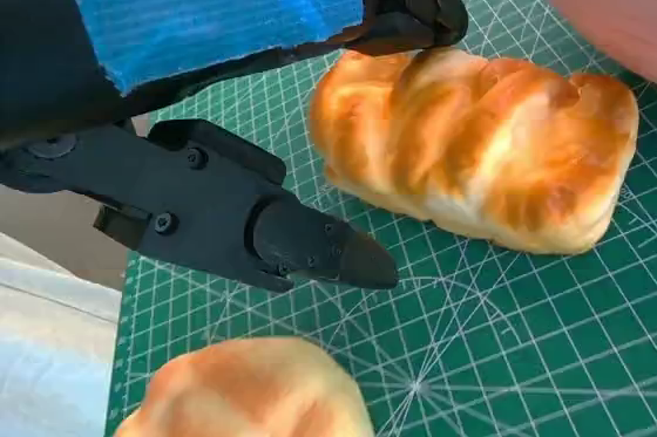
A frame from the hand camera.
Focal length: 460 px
Say the depth of the glazed loaf at (475, 145). I need it in centimetres. Return JSON.
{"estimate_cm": 13.8}

Determine the length of the glazed loaf at (475, 145). I need it in centimetres. Return JSON.
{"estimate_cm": 10.6}

Give me the width of the glazed loaf at (475, 145), please. I need it in centimetres. Return JSON.
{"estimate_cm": 6.1}

